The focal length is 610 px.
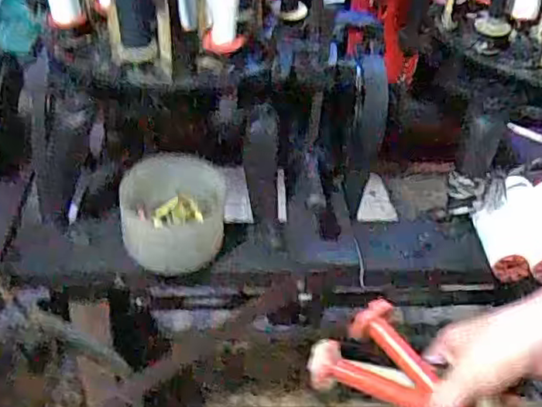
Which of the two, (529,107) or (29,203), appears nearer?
(529,107)

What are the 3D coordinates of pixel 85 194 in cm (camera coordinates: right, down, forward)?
(-23.8, -1.3, 78.4)

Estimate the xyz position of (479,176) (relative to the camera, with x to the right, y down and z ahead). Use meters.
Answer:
(0.255, -0.034, 0.746)

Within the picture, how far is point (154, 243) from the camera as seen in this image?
67.6 centimetres

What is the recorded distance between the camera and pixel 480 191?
29.47 inches

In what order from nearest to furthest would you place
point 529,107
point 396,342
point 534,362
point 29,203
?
point 534,362 → point 396,342 → point 529,107 → point 29,203

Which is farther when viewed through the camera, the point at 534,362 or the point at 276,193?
the point at 276,193

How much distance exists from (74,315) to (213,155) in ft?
0.854

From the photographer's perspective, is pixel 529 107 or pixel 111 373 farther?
pixel 111 373

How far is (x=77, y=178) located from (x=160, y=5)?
0.298m

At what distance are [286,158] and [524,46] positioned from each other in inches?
12.17

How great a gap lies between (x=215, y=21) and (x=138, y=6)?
0.082 metres

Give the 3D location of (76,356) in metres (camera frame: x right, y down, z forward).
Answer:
(-0.248, 0.194, 0.794)

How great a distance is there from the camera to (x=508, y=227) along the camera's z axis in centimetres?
81.0

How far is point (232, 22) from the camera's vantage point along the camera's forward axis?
606 mm

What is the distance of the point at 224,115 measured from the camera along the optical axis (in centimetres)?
67.7

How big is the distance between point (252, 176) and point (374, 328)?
28.7 cm

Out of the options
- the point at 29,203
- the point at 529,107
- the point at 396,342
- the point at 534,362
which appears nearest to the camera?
the point at 534,362

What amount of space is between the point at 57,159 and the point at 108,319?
21.0 cm

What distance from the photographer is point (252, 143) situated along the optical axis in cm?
71.1

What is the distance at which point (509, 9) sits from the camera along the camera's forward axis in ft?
2.276

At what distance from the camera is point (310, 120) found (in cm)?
71.2

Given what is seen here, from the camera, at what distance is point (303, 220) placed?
0.761 meters
